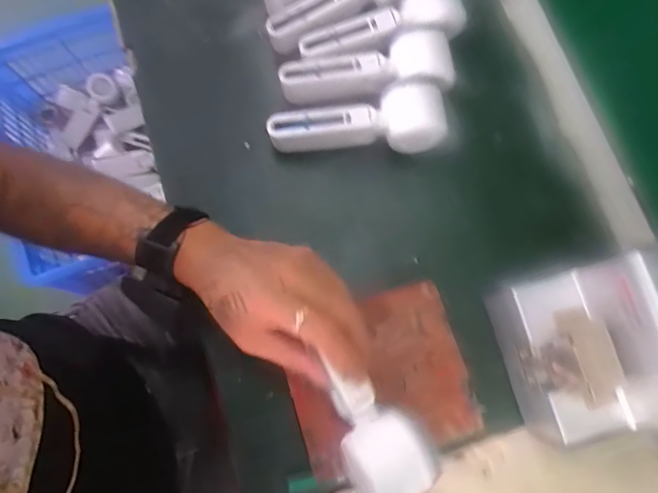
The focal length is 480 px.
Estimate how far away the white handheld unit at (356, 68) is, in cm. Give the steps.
Endpoints: (279, 79), (452, 57)
Physical size: about 17.2 cm
Apparent size = sqrt((452 - 279)^2 + (79 - 57)^2) = 174 px
Distance = focal length * physical size / apparent size = 480 * 17.2 / 174 = 47.4 cm
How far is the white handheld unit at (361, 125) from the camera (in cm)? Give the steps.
Endpoints: (270, 140), (445, 111)
Physical size: about 17.0 cm
Apparent size = sqrt((445 - 270)^2 + (140 - 111)^2) = 177 px
Distance = focal length * physical size / apparent size = 480 * 17.0 / 177 = 46.1 cm
